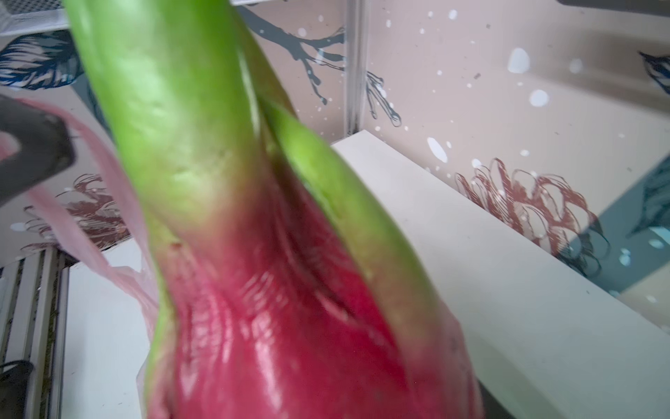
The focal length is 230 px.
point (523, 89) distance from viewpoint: 37 cm
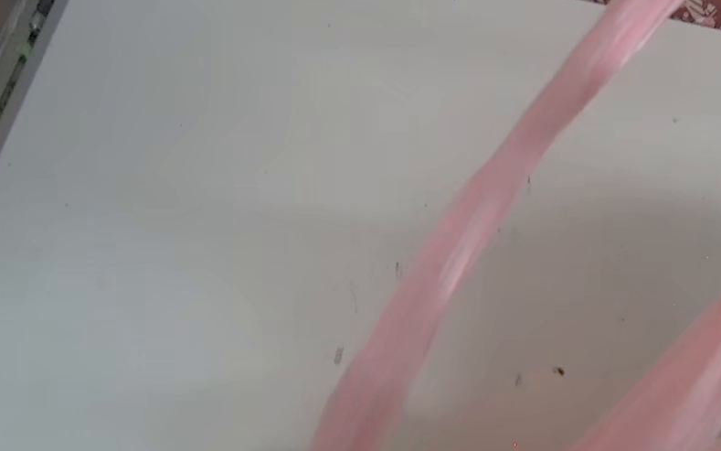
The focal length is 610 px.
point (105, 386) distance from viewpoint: 35 cm
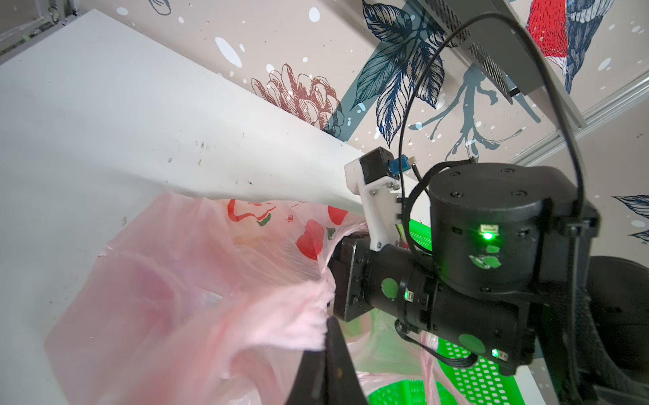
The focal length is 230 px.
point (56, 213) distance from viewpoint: 24 cm
